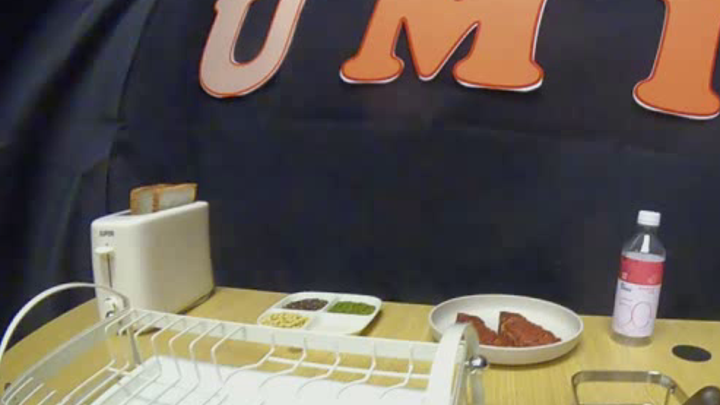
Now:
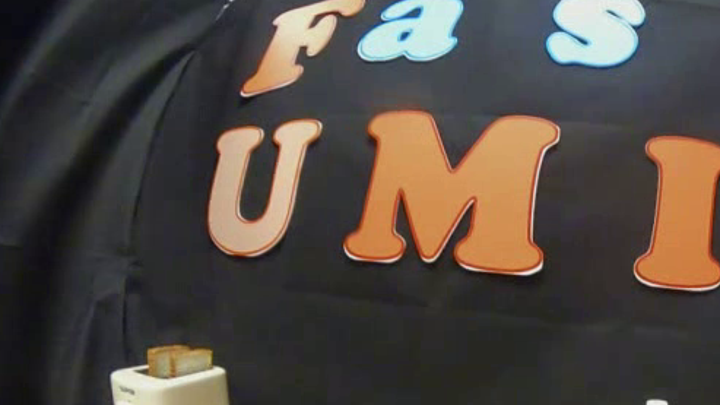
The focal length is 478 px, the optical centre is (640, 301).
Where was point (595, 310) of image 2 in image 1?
[591, 128]
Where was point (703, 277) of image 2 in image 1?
[701, 106]
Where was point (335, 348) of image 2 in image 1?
[323, 174]
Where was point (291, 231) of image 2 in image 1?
[285, 66]
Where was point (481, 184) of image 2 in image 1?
[486, 10]
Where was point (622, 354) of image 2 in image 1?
[616, 173]
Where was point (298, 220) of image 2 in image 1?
[294, 55]
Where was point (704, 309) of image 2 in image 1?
[700, 137]
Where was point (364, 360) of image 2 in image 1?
[352, 183]
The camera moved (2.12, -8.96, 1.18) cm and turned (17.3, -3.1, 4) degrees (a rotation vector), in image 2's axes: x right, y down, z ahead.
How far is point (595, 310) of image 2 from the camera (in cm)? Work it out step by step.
Same point in image 1: (591, 128)
Lens distortion: too large to triangulate
Depth by eye ≈ 74.5 cm
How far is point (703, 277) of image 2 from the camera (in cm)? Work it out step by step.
Same point in image 1: (701, 106)
Lens distortion: too large to triangulate
Depth by eye ≈ 78.2 cm
